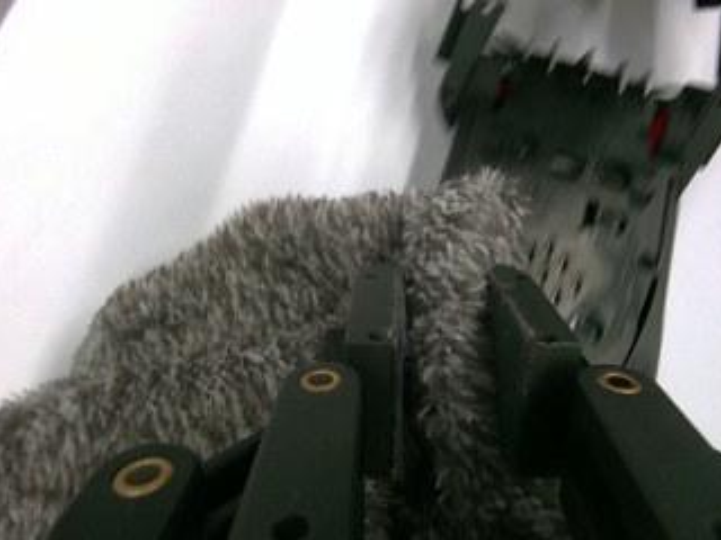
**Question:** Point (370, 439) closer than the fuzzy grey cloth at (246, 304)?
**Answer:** yes

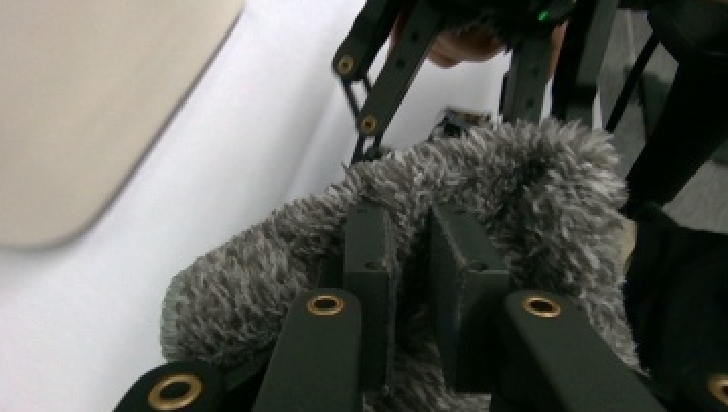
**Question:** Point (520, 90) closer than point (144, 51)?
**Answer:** yes

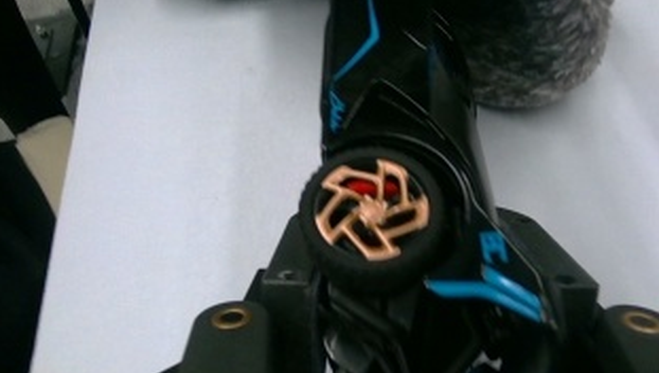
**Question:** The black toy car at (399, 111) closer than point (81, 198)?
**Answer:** yes

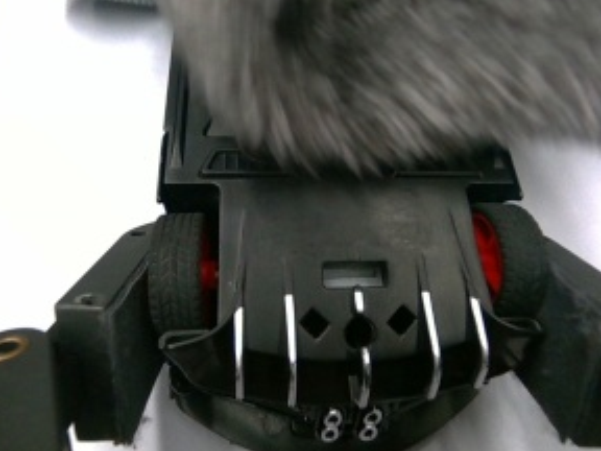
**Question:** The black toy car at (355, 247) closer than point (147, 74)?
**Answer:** yes

